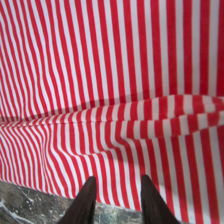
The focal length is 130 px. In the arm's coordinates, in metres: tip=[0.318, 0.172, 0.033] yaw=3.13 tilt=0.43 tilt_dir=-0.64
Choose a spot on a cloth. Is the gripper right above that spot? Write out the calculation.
Cloth: at (114, 58)
Going straight down, the gripper lands at: (125, 165)
Gap right in the picture ≈ -0.011 m
Gap up in the picture ≈ 0.087 m
Picture right, in the arm's axes = (cos(yaw), sin(yaw)) = (cos(3.13), sin(3.13)) = (-1.000, 0.012)
Picture up, in the arm's axes = (-sin(yaw), cos(yaw)) = (-0.012, -1.000)
Move = gap right * picture right + gap up * picture up = -0.011 * (-1.000, 0.012) + 0.087 * (-0.012, -1.000) = (0.010, -0.087) m
Target = tip + move = (0.318, 0.172) + (0.010, -0.087) = (0.328, 0.085) m
Distance to move = sqrt(0.010^2 + (-0.087)^2) = 0.088 m
Lined up (within 0.02 m)? 0.088 >= 0.02, so no
